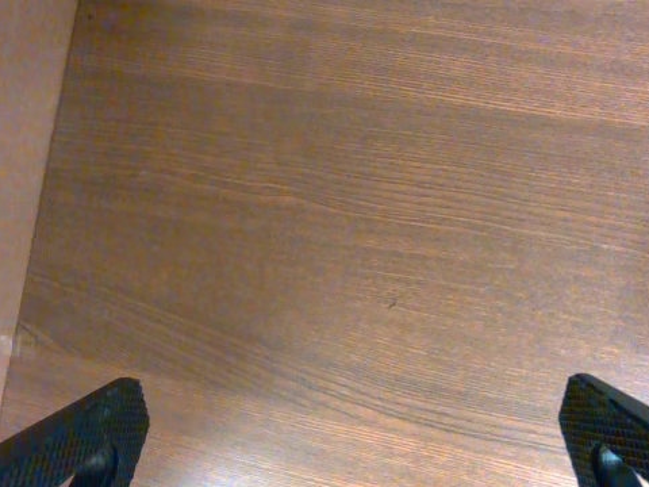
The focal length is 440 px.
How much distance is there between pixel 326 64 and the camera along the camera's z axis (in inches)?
15.45

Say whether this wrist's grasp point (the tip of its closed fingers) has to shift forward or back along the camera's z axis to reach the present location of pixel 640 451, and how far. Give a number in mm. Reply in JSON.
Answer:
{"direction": "back", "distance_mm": 28}

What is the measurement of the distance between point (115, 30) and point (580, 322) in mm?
502

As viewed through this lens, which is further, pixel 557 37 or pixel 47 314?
pixel 47 314

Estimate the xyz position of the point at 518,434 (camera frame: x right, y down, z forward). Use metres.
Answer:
(0.154, 0.152, 0.335)

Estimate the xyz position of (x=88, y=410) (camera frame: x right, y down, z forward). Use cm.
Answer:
(-4.1, 2.9, 8.0)

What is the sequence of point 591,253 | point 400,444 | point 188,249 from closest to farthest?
1. point 591,253
2. point 400,444
3. point 188,249

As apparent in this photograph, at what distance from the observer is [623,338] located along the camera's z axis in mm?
322

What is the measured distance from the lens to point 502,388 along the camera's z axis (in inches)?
13.40

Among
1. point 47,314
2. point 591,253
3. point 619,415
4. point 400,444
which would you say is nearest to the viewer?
point 619,415

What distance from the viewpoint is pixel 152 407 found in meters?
0.41

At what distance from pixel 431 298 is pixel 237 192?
0.641 ft

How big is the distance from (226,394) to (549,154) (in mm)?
342

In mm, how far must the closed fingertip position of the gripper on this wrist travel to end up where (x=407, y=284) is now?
275

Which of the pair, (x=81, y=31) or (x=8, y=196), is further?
(x=81, y=31)

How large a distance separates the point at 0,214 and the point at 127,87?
163mm

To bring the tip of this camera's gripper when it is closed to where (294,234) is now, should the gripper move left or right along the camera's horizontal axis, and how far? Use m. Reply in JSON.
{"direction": "left", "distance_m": 0.032}

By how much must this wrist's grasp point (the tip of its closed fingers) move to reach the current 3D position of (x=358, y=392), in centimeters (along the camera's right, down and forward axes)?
(2.3, 9.1, 27.1)

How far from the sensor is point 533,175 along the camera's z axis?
346mm

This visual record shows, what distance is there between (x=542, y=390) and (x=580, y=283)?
0.295 ft

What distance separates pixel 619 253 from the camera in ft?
1.07

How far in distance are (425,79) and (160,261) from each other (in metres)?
0.29

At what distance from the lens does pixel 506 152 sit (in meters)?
0.35

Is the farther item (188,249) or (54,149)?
(54,149)

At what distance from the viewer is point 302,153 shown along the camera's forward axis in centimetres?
39.2

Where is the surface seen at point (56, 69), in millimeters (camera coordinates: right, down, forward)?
(-263, -171, 449)

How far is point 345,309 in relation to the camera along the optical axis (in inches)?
14.70
